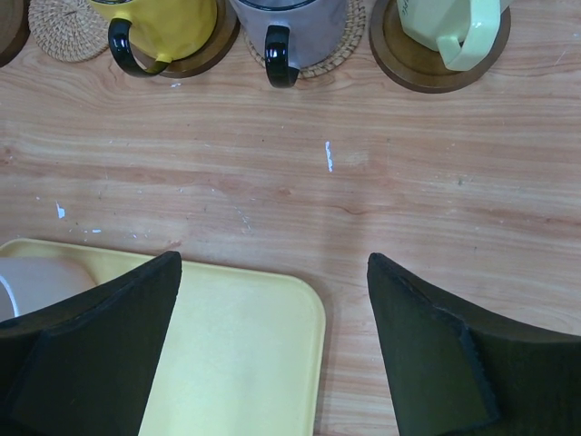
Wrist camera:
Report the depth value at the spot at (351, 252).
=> 289 mm
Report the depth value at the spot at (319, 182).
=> 298 mm
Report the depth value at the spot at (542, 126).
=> 278 mm
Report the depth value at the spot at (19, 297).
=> 249 mm
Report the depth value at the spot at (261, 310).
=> 291 mm
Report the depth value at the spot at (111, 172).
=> 324 mm
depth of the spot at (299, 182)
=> 300 mm
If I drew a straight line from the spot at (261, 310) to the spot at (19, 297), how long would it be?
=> 176 mm
